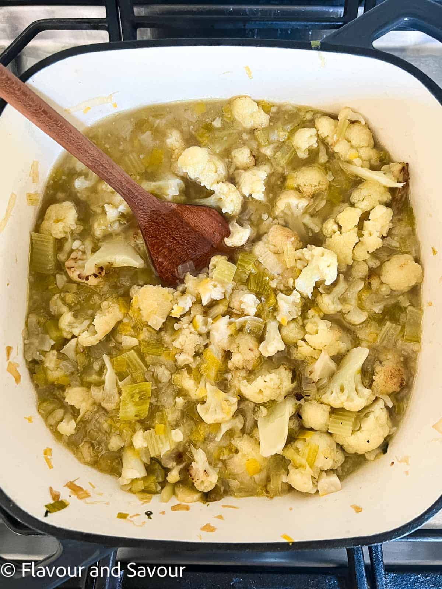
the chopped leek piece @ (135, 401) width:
2 cm.
